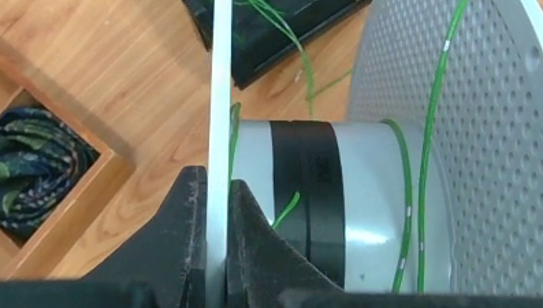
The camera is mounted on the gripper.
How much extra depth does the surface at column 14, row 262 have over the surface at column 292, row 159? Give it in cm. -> The offset in depth of the surface at column 14, row 262 relative to the surface at column 292, row 159 is 20.8 cm.
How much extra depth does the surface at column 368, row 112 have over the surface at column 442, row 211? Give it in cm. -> The offset in depth of the surface at column 368, row 112 relative to the surface at column 442, row 211 is 6.1 cm.
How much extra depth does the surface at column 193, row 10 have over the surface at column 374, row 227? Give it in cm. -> The offset in depth of the surface at column 193, row 10 relative to the surface at column 374, row 227 is 22.1 cm.
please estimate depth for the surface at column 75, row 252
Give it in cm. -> The surface at column 75, row 252 sits 41.8 cm from the camera.
